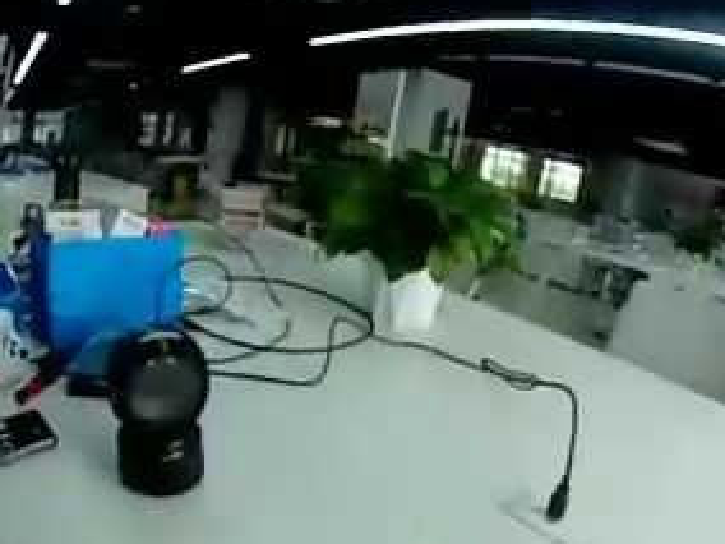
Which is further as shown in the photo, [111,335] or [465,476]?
[111,335]

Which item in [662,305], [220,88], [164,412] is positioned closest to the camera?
[164,412]

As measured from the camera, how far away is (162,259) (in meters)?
0.764

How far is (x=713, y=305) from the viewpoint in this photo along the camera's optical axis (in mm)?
921

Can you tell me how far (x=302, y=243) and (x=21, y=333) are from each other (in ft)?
3.282

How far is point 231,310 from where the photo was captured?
36.57 inches

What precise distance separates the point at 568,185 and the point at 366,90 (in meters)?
2.376

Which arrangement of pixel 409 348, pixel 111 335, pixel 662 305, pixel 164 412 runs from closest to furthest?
pixel 164 412
pixel 111 335
pixel 409 348
pixel 662 305

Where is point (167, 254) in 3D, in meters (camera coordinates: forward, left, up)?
(0.767, 0.289, 0.034)

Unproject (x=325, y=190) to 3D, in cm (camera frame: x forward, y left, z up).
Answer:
(88.1, 6.2, 13.4)

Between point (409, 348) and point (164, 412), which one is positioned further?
point (409, 348)

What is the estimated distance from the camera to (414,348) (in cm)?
86.0

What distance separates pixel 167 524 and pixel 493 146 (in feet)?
18.810

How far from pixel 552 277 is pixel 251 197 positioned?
336.4 cm

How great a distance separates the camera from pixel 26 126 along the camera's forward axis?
5.152 m

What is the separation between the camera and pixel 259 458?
1.636ft

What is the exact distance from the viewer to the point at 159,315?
778 millimetres

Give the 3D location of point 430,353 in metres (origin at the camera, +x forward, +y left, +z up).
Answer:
(0.849, -0.107, -0.130)

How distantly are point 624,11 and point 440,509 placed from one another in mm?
4083

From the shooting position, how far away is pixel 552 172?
5.335 metres

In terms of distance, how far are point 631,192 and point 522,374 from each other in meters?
4.875

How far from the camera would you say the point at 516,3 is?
388.2 cm

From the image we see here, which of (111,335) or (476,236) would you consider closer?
(111,335)
